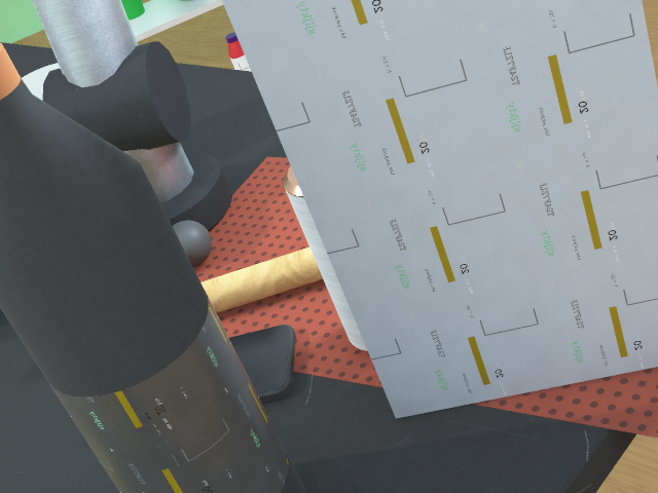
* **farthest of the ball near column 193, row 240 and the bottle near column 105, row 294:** ball
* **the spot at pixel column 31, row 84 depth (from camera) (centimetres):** 97.3
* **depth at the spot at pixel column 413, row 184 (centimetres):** 56.7
